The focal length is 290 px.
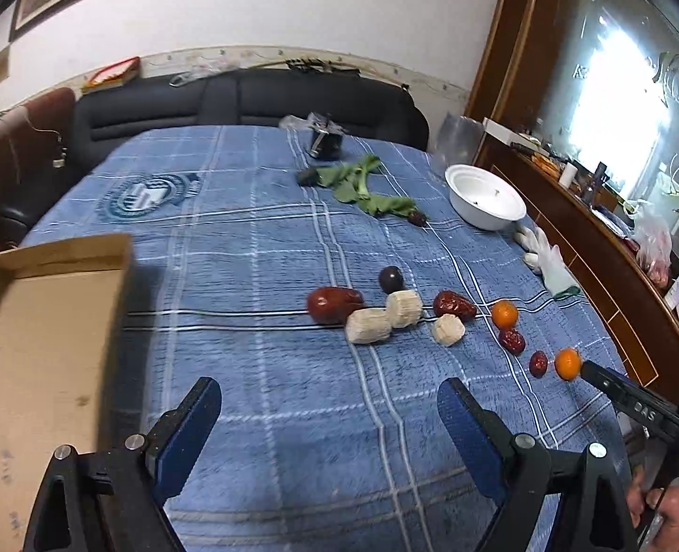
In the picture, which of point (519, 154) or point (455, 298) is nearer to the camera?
point (455, 298)

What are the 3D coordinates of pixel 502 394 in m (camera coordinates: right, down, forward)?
(0.143, 0.100, 0.208)

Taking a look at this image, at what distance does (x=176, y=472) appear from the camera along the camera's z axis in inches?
2.28

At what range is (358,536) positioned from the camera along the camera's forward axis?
0.118m

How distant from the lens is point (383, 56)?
1.181 metres

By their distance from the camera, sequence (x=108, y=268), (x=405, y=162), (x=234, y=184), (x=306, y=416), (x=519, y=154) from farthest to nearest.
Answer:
(x=519, y=154) > (x=405, y=162) > (x=234, y=184) > (x=108, y=268) > (x=306, y=416)

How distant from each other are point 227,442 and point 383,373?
12.3 cm

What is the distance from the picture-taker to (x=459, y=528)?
12.4 cm

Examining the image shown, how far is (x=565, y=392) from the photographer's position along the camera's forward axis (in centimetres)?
22.1

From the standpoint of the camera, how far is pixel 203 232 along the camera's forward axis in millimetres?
285

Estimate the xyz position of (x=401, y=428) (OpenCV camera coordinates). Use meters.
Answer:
(0.044, 0.105, 0.178)

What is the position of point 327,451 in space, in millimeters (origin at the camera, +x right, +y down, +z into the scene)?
(-7, 109, 158)

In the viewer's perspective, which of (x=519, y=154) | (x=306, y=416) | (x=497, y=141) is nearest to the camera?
(x=306, y=416)

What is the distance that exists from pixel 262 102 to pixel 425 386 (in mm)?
1275

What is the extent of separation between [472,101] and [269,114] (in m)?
0.963

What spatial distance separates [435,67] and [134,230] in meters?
1.643

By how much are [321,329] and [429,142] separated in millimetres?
1596

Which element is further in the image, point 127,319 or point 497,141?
point 497,141

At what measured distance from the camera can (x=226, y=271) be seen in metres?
0.253

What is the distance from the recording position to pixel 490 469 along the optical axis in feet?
0.197

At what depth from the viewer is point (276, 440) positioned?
0.515 feet

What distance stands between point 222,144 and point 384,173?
315 mm
